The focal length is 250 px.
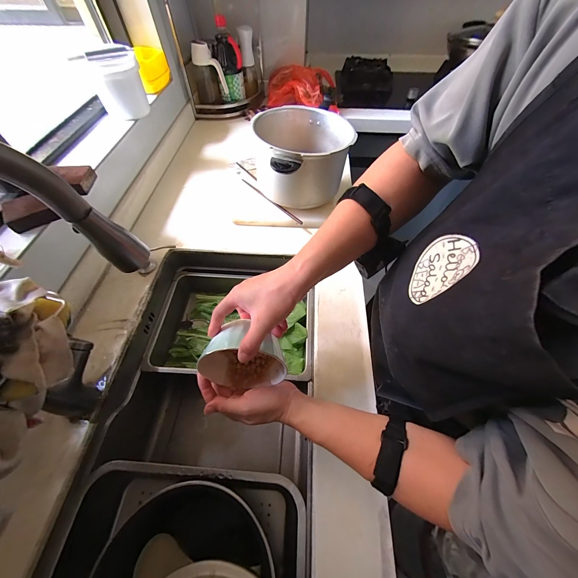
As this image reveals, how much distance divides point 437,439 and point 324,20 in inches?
58.62

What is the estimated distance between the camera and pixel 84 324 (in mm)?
506

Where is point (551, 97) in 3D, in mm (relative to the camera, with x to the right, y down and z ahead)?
(178, -130, 171)

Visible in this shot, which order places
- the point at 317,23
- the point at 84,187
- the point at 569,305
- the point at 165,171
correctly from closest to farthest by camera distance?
1. the point at 569,305
2. the point at 84,187
3. the point at 165,171
4. the point at 317,23

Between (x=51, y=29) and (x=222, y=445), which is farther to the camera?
(x=51, y=29)

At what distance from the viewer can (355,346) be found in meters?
0.487

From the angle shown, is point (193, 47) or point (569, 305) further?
point (193, 47)

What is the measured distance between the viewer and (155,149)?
0.771m

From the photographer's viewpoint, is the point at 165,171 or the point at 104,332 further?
the point at 165,171

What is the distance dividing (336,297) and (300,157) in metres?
0.299

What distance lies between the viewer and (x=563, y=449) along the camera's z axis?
14.9cm

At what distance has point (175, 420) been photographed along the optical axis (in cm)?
59.1

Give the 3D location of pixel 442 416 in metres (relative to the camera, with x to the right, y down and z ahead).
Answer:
(0.146, 0.121, 0.239)

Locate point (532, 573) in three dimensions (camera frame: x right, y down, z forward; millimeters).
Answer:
(172, 201, 179)

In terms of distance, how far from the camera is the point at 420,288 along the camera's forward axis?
251mm

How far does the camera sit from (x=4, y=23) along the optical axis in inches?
50.80

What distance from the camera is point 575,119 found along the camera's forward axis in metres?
0.151

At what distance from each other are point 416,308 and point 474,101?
0.635 ft

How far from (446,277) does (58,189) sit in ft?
1.198

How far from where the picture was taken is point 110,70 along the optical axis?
578mm

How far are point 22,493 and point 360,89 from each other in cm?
156.2

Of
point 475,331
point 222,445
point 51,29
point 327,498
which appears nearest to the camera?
point 475,331

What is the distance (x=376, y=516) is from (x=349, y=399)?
0.499 feet
